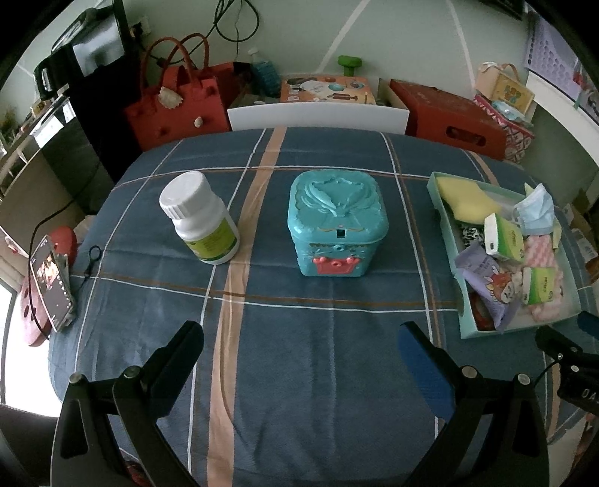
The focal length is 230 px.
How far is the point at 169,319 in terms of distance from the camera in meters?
0.218

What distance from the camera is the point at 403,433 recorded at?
0.146 metres

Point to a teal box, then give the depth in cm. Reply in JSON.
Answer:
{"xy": [335, 225], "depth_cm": 16.9}

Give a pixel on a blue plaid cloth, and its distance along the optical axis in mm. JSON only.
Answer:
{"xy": [300, 356], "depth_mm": 195}

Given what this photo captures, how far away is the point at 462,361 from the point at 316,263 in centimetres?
18.6

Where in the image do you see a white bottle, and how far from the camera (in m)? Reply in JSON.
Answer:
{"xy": [200, 217], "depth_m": 0.196}

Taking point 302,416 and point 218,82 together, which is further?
point 218,82

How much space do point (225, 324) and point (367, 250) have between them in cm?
15.2

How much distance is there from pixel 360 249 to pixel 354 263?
0.026 metres

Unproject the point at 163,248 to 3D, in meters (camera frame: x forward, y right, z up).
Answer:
(0.269, -0.180, 0.012)

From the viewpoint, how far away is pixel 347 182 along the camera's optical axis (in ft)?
0.624

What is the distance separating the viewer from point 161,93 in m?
0.374

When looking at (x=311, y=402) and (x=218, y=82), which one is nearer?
(x=311, y=402)

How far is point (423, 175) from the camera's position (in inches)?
12.52

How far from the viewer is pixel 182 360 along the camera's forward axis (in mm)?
70

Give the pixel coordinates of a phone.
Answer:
[51,289]

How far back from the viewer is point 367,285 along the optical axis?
0.748 ft

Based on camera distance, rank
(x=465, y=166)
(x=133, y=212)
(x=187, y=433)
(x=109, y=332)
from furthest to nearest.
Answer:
(x=465, y=166) > (x=133, y=212) > (x=109, y=332) > (x=187, y=433)

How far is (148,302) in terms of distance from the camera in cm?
22.9

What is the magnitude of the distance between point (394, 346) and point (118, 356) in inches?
12.10

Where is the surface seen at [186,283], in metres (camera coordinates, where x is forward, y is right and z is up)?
(0.242, -0.129, -0.031)
